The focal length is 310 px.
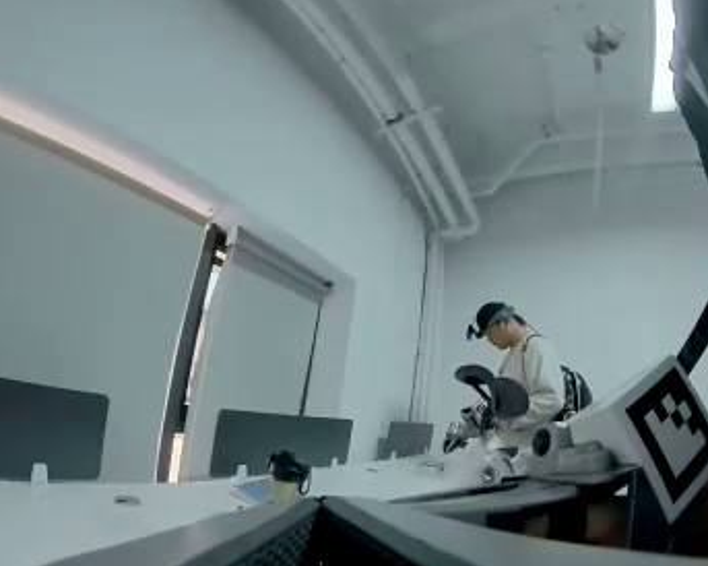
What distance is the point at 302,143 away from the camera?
147.7cm

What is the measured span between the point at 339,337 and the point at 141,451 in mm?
1055

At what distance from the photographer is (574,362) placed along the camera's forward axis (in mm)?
1903

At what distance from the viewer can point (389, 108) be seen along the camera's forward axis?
5.911 ft

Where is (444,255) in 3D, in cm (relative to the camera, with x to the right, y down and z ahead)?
(78.5, -25.3, 272.5)

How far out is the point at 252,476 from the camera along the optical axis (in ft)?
2.956

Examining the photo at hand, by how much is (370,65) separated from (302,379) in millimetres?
1765

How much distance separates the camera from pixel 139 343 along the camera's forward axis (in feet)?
2.781

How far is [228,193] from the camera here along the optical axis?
1.084m

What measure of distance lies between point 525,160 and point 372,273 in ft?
5.422

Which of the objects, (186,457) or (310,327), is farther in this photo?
(310,327)

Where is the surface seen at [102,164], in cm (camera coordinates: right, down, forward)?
(-78.7, -42.3, 82.5)

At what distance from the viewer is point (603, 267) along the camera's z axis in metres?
2.045

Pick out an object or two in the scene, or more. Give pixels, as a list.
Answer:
- person [521,374]

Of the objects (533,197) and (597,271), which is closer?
(597,271)

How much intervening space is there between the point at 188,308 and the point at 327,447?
81.2 centimetres

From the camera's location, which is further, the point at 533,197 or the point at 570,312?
the point at 533,197

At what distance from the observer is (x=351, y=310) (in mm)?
1633
